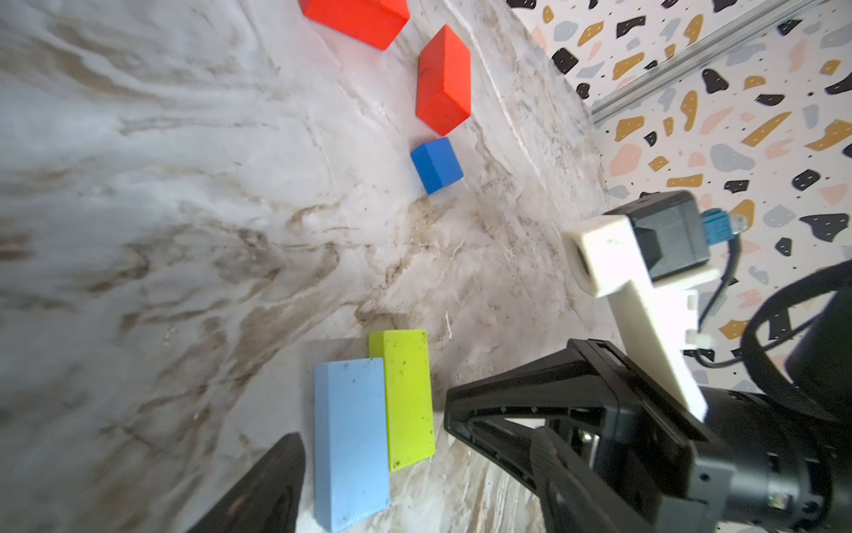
(1) The light-blue brick at 351,439: nearer than 70 mm to the end effector's fingertips? (Y/N)
Solution: Y
(2) How far should the hand move laterally to line up with the lime brick at 408,396 (mm)? A rough figure will do. Just the number. Positive means right.
Solution: -5
(3) How far ahead, along the approach direction, is the lime brick at 408,396 from the gripper fingers (mm)? A rough figure will do. Just the number.
Solution: 49
